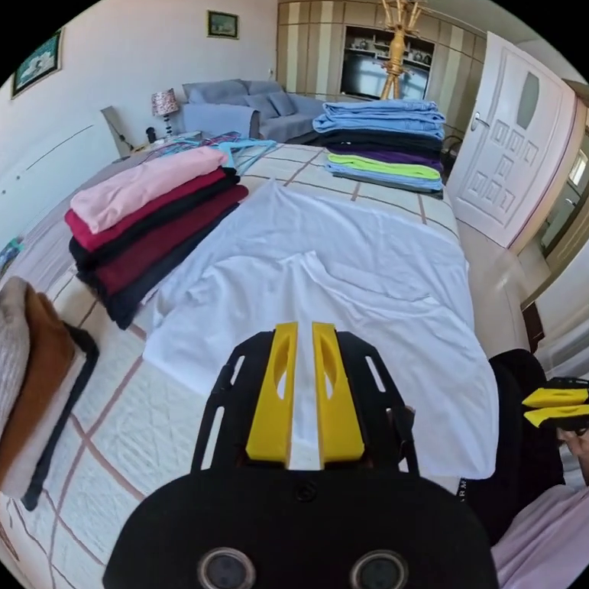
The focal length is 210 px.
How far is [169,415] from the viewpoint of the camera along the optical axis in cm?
20.6

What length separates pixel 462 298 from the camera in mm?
337

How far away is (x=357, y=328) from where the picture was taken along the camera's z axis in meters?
0.277

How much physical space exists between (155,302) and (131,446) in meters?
0.206

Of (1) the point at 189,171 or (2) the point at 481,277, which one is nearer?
(1) the point at 189,171

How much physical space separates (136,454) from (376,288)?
1.336 feet

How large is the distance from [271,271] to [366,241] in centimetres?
19.9

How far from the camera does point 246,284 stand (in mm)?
320

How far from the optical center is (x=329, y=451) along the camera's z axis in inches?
2.15

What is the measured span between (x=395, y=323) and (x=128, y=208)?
1.330ft

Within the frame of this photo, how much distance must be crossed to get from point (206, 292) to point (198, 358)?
10.2 centimetres

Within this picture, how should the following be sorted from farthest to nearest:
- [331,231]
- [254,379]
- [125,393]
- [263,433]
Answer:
[331,231] → [125,393] → [254,379] → [263,433]

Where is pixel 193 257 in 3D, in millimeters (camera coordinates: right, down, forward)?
(-174, -69, 350)

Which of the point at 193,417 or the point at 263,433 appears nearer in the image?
the point at 263,433

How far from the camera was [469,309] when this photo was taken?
1.072ft

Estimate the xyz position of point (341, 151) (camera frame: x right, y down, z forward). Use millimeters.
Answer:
(139, -442, 582)

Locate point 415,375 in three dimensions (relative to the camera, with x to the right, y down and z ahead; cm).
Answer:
(15.5, 9.8, 23.3)

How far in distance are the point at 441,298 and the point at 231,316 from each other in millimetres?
341

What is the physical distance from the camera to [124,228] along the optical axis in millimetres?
239

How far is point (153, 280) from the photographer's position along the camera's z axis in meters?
0.307

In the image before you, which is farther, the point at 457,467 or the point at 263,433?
the point at 457,467

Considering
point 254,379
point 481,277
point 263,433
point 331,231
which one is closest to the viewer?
point 263,433

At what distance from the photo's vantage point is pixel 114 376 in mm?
232
